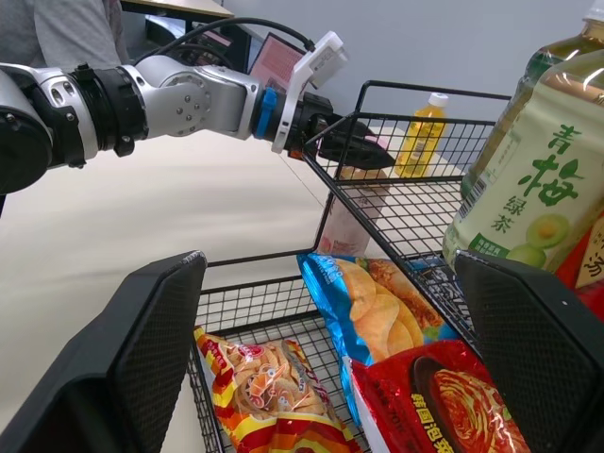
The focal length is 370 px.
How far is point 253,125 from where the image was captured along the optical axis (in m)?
0.347

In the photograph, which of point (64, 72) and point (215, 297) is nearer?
point (64, 72)

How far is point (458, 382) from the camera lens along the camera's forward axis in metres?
0.238

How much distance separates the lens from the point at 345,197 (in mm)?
207

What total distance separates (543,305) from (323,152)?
0.282 metres

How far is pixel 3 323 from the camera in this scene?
0.298 meters

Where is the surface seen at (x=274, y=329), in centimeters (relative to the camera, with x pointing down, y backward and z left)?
(9.4, -34.0, 2.8)

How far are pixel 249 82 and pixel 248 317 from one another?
214mm

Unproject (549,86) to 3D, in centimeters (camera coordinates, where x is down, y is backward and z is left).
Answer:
(-6.5, -16.7, -11.2)

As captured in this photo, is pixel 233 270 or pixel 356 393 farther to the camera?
pixel 233 270

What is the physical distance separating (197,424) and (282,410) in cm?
7.8

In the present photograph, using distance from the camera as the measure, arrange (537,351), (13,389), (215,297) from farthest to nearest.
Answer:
(215,297) → (13,389) → (537,351)

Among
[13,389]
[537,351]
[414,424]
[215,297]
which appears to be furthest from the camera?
[215,297]

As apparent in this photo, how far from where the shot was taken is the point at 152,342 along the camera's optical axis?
6.7 cm

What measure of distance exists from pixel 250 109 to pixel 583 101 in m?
0.250

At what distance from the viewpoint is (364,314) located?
0.905ft

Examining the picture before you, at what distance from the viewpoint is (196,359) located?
246mm

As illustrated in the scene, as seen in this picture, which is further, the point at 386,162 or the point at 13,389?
the point at 386,162

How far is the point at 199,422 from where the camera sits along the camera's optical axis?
0.263 m

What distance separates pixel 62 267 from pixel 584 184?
0.413m

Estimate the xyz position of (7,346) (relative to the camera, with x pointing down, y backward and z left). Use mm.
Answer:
(92, -284, 231)

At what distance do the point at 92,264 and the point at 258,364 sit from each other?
22.6 cm

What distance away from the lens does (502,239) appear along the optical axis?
188 millimetres
